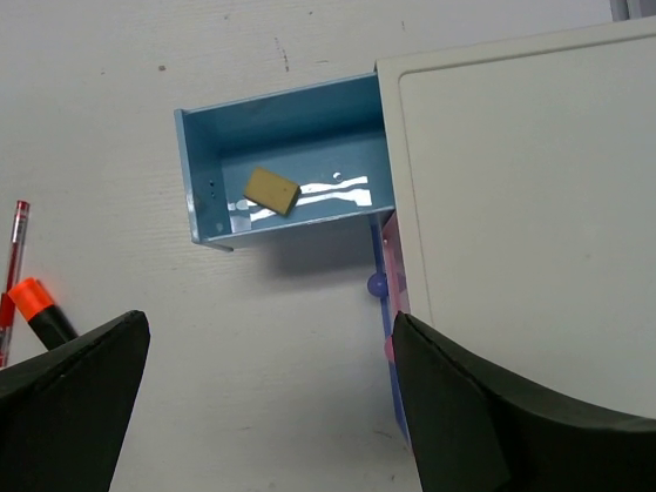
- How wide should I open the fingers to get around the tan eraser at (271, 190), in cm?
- about 2.3cm
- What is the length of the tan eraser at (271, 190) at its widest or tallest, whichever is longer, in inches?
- about 1.4in
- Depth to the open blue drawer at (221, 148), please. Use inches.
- about 12.1in
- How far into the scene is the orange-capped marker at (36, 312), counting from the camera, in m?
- about 0.395m
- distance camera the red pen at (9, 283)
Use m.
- about 0.413m
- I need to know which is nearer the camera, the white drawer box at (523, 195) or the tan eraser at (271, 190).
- the white drawer box
